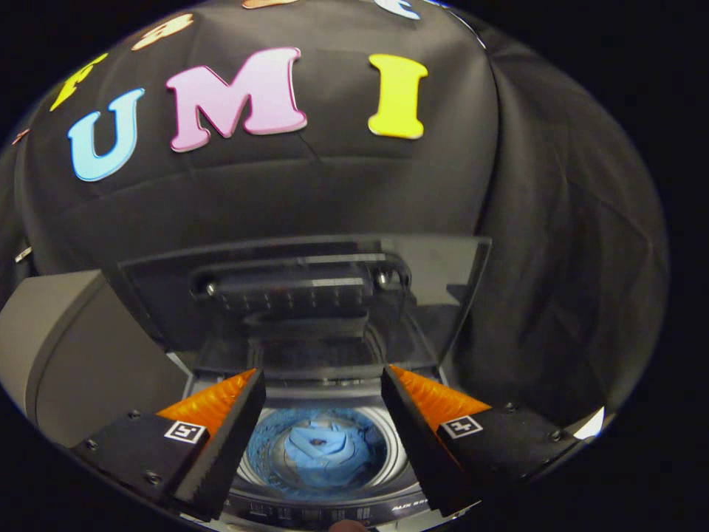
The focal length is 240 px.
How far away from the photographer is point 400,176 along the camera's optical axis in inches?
24.81

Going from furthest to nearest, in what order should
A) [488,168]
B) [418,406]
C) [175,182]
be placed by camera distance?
[488,168], [175,182], [418,406]

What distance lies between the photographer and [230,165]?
0.50m

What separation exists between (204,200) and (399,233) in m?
0.59

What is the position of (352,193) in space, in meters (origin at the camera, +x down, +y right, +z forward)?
(-0.228, -0.001, 0.633)

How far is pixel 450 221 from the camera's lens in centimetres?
75.8

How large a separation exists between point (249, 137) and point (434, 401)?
0.66 metres

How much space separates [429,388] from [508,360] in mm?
759

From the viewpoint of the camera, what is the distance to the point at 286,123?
47.7cm

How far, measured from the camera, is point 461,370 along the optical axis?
817mm

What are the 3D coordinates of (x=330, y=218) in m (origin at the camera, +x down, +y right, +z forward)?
(-0.155, -0.066, 0.661)

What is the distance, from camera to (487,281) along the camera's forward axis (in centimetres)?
74.7

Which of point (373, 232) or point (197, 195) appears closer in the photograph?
point (197, 195)

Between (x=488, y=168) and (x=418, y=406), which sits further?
(x=488, y=168)

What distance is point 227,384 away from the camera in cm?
10.9

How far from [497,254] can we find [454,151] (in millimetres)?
403

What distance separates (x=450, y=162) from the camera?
63.2 cm
